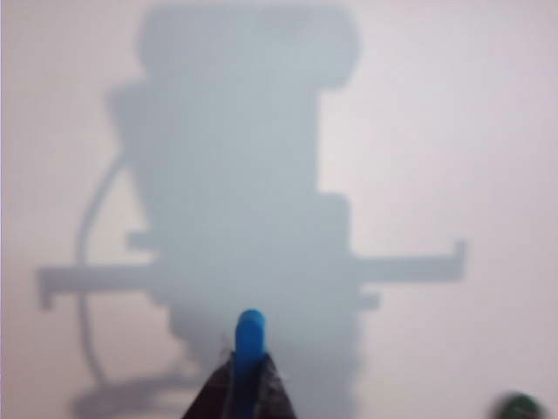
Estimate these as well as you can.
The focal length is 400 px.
[INFO] proximity winner the blue bar located at column 250, row 336 vs pixel column 119, row 110: the blue bar located at column 250, row 336
[INFO] camera-to-pixel column 49, row 30 distance: 15 cm
[INFO] pixel column 227, row 278 depth estimate: 17 cm
[INFO] depth of pixel column 293, row 204: 17 cm
[INFO] pixel column 425, row 333 depth value: 18 cm
[INFO] range the blue bar located at column 250, row 336 to pixel column 155, row 352: 10 cm
[INFO] depth to pixel column 155, row 352: 18 cm
[INFO] pixel column 64, row 188 depth value: 16 cm
